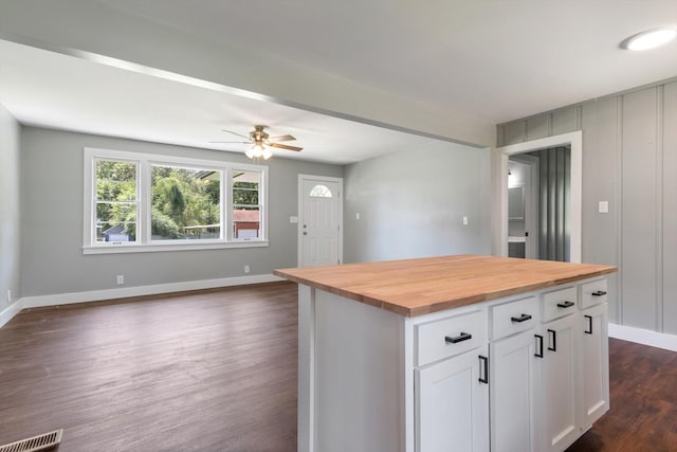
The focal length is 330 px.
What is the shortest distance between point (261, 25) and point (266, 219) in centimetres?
436

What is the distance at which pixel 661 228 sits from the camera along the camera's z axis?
2.96 m

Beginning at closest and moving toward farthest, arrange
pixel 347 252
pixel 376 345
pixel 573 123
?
pixel 376 345
pixel 573 123
pixel 347 252

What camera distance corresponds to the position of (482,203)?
167 inches

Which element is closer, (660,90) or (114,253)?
(660,90)

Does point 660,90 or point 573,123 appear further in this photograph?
point 573,123

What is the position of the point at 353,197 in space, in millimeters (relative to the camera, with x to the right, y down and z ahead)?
(318, -593, 6949)

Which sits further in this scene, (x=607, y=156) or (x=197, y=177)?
(x=197, y=177)

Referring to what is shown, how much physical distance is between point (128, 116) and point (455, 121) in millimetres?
3788

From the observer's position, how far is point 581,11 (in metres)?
1.97

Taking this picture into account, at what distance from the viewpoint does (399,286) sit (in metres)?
1.27

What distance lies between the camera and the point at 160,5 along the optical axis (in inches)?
75.7

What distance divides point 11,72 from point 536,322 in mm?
4176

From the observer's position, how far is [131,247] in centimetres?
500

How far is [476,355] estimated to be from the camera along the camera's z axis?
1.18 m

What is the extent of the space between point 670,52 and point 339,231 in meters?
5.51

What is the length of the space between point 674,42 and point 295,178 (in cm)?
530

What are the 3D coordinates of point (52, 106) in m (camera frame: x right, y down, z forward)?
(-3.05, -1.27, 3.56)

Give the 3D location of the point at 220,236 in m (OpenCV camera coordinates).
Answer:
(-2.07, 0.19, 5.86)

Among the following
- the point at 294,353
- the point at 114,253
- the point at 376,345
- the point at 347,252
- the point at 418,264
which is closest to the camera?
the point at 376,345

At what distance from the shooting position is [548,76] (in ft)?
9.34

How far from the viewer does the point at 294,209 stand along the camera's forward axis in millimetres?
6594

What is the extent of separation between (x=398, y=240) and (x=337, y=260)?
1.72 meters
